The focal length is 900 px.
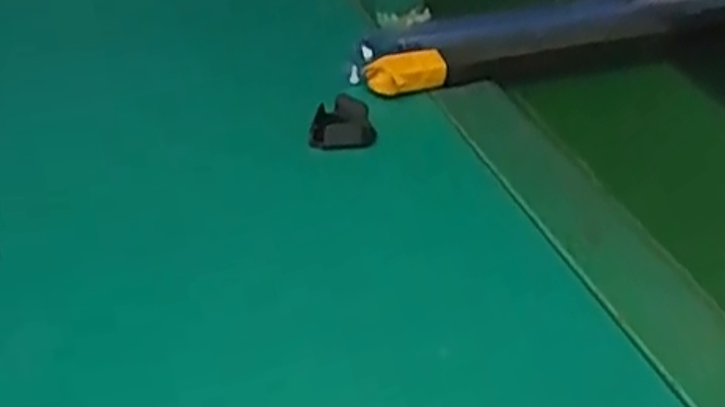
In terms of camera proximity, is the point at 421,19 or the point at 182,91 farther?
the point at 182,91

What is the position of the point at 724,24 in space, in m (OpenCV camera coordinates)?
(0.265, -0.131, 0.675)

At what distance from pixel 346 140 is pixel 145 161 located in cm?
45.4

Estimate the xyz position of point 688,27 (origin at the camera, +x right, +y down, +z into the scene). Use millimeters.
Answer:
(235, -126, 665)

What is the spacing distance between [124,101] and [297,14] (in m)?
0.19

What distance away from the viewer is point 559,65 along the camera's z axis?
0.63m

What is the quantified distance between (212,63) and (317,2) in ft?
0.38

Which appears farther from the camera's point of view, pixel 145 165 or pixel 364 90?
pixel 145 165

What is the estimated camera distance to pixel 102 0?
0.72 m

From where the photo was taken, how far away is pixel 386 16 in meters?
0.68

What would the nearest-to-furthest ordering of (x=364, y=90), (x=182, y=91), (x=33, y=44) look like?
1. (x=364, y=90)
2. (x=33, y=44)
3. (x=182, y=91)

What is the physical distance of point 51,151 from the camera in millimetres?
909

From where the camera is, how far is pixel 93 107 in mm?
869

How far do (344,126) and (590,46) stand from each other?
0.20 metres

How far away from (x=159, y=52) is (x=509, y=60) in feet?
1.13

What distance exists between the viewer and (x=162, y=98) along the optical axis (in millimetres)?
893

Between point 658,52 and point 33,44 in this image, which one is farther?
point 33,44

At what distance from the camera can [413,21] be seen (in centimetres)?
66.4

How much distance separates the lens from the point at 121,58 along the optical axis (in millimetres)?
810

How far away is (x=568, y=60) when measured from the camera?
2.088 feet

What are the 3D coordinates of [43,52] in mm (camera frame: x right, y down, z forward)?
(-274, -129, 782)

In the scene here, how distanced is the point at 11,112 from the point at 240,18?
0.780ft

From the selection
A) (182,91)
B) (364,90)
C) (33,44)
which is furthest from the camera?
(182,91)
